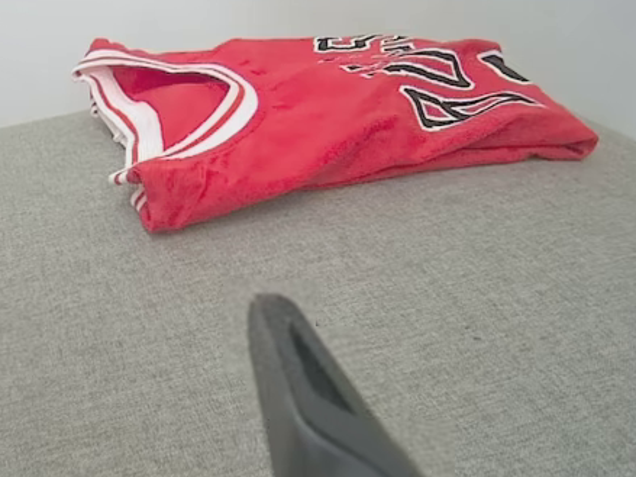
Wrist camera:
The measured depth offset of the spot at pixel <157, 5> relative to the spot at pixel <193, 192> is twelve inches.
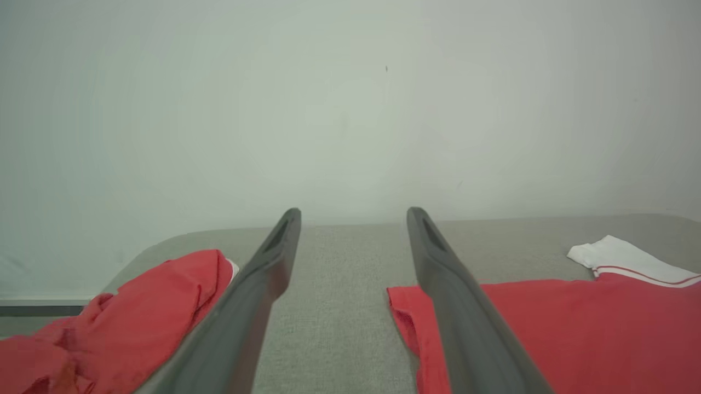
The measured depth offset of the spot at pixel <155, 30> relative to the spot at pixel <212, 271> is five inches.
